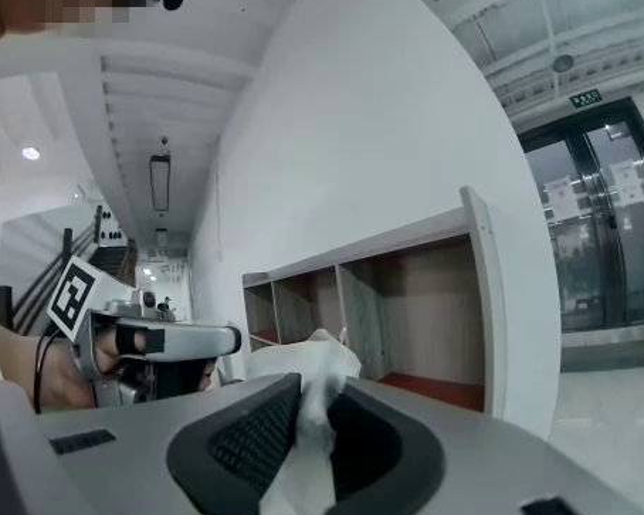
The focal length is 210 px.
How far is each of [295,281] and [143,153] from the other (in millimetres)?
2567

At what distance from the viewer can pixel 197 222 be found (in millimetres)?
3037

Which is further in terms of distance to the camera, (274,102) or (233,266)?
(233,266)

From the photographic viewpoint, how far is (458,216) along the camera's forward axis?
350 mm

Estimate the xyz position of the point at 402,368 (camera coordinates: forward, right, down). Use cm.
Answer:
(44.6, 18.8, 25.6)

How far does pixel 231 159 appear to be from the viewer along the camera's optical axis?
1.571 meters

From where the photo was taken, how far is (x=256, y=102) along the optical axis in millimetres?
1194

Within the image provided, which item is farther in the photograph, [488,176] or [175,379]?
[488,176]

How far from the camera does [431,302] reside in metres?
0.404

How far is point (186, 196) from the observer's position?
293.5 cm

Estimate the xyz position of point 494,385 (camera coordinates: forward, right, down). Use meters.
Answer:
(0.201, 0.219, 0.158)

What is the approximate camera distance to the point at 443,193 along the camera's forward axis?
38.5cm

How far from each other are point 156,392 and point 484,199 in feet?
1.786

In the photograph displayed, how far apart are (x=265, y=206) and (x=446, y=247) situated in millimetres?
865

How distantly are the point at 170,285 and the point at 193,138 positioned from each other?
359.2 centimetres

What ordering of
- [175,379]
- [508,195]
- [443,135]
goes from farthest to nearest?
[443,135]
[508,195]
[175,379]

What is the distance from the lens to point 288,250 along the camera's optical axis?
85.6 cm

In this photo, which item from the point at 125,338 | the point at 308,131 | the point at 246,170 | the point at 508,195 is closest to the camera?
the point at 125,338

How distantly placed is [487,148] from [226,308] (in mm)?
1914

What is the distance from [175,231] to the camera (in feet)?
13.324

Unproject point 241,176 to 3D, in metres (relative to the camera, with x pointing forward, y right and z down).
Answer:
(1.347, -0.534, -0.547)

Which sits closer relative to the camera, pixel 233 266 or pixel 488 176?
pixel 488 176

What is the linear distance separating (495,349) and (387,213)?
0.359 m
